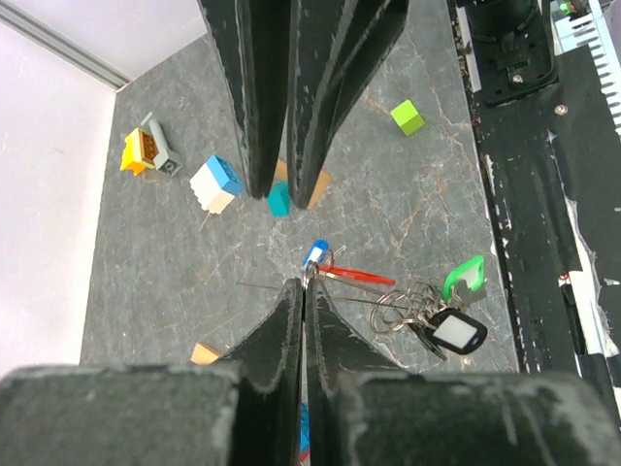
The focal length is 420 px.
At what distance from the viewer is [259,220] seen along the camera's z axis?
580 mm

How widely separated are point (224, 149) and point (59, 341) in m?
0.456

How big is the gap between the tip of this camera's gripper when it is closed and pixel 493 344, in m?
0.299

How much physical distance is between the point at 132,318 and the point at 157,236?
0.139m

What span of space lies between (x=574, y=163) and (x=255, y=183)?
0.358 metres

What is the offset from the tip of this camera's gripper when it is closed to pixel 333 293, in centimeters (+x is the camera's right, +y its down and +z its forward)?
(2.8, 5.1, 33.8)

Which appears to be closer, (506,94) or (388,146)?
(506,94)

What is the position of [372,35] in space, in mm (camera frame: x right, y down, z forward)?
(21, -66, 140)

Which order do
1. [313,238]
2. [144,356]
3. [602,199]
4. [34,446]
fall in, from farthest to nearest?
[144,356]
[313,238]
[602,199]
[34,446]

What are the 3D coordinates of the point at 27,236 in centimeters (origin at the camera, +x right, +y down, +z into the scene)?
(-49.7, 0.6, 73.1)

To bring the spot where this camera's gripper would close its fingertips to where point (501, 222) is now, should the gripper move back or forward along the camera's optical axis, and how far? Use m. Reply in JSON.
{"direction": "forward", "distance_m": 0.255}

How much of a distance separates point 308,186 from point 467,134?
36.5 centimetres

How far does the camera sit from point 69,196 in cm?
80.7

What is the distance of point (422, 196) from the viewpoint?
1.500 ft

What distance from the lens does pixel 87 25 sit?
0.809m

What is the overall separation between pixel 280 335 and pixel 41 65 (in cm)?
95.2

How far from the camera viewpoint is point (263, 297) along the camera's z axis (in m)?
0.541

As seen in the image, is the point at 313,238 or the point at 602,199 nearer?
the point at 602,199

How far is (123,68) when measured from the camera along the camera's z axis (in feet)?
2.997

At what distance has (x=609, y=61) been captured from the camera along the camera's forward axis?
1.274 ft

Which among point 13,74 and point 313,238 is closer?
point 313,238

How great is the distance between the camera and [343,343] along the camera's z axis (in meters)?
0.089

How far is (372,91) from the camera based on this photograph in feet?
1.747

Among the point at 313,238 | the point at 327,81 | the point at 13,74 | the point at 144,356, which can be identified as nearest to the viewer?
the point at 327,81

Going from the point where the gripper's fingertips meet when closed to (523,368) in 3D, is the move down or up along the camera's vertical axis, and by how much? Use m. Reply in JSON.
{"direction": "down", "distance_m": 0.099}

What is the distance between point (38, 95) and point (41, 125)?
0.199ft

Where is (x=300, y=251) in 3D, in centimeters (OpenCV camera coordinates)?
(-1.3, 2.4, 52.8)
